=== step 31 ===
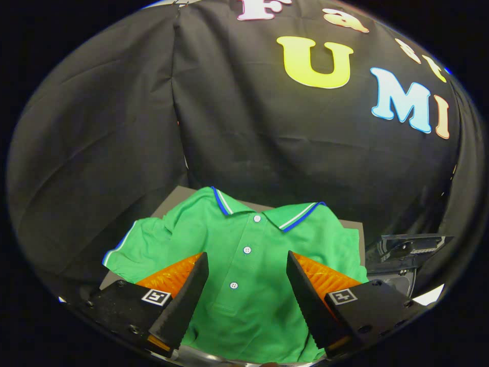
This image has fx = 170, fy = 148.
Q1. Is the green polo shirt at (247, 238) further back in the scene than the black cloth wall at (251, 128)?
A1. no

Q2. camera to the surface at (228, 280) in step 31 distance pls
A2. roughly 16.6 centimetres

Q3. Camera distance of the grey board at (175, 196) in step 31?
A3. roughly 34.4 centimetres

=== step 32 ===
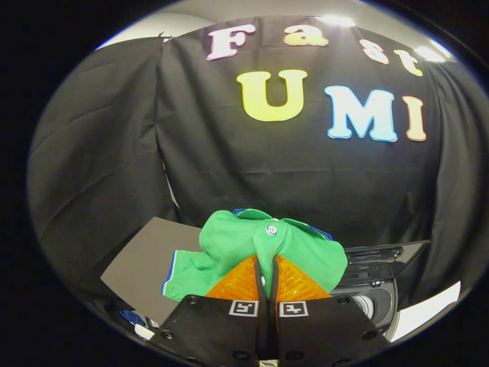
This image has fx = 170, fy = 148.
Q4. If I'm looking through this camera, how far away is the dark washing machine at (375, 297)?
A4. roughly 28.6 centimetres

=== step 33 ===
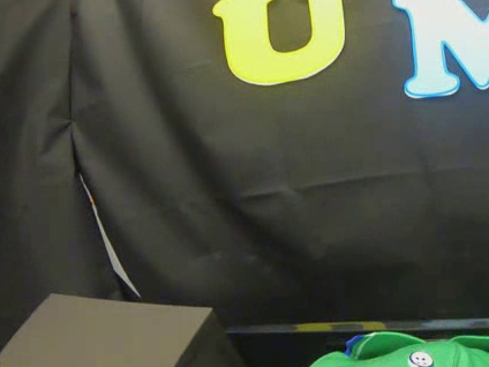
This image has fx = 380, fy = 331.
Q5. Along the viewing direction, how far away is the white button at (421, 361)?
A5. roughly 11.6 centimetres

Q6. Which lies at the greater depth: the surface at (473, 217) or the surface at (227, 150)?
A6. the surface at (227, 150)

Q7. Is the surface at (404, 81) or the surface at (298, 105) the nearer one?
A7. the surface at (404, 81)

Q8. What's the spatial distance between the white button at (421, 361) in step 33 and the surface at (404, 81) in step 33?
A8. roughly 75.5 centimetres

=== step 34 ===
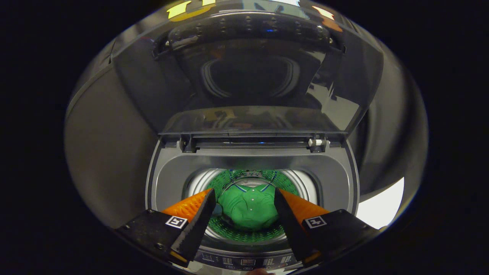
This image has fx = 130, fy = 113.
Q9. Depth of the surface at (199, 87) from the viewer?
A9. roughly 12.6 centimetres

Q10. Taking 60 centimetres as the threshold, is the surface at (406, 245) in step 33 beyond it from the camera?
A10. yes

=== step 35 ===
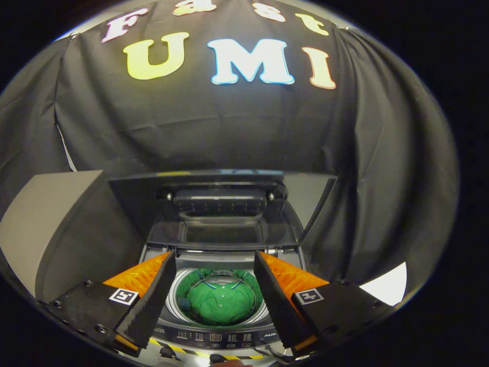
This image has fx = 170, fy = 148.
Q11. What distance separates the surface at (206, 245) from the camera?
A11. roughly 34.2 centimetres

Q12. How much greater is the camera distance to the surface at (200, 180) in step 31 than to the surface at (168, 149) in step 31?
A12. roughly 22.9 centimetres

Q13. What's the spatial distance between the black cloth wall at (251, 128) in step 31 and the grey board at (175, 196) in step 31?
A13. roughly 53.4 centimetres

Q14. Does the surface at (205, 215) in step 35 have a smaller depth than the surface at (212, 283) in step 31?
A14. no

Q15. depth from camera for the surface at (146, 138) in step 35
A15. roughly 70.1 centimetres

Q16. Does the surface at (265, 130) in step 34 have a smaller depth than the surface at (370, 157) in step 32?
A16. yes

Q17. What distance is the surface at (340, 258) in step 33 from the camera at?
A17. roughly 89.5 centimetres

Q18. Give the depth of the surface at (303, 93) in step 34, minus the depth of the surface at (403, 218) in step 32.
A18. -62.3 centimetres

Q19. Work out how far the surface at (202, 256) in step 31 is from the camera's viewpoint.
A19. roughly 12.8 centimetres

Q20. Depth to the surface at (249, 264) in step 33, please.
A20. roughly 102.3 centimetres

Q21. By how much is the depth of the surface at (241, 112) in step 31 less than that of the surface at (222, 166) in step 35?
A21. 16.4 centimetres

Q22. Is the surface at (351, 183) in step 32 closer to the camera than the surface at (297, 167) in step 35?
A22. yes

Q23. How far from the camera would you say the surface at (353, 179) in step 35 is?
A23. roughly 75.8 centimetres

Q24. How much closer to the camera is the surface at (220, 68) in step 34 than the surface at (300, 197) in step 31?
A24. 79.4 centimetres

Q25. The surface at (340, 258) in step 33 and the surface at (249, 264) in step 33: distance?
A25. roughly 26.3 centimetres

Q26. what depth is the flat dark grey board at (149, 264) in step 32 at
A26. roughly 29.4 centimetres

